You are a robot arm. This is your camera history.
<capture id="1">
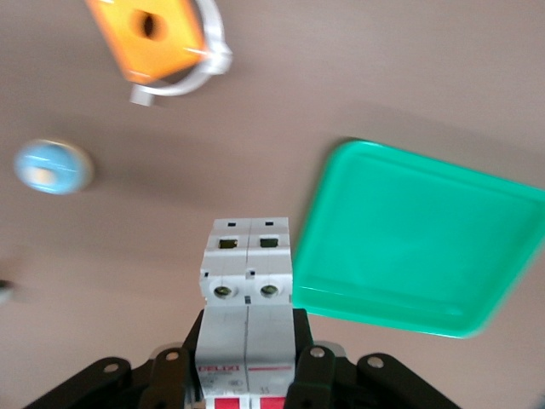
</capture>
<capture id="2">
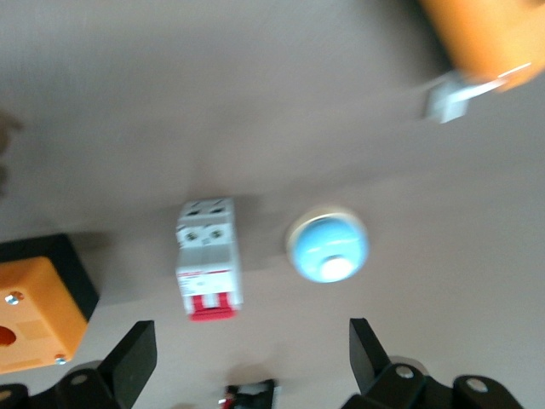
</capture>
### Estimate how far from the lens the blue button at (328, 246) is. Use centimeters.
About 25.4 cm

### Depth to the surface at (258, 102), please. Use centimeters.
About 23.0 cm

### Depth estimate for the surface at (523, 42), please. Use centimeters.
About 16.8 cm

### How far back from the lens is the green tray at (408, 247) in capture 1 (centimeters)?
About 47.8 cm

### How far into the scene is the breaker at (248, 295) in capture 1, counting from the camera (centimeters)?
About 12.9 cm

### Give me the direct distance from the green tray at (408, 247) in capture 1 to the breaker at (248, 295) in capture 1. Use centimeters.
About 40.6 cm

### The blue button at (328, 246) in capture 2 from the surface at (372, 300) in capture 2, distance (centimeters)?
About 12.3 cm

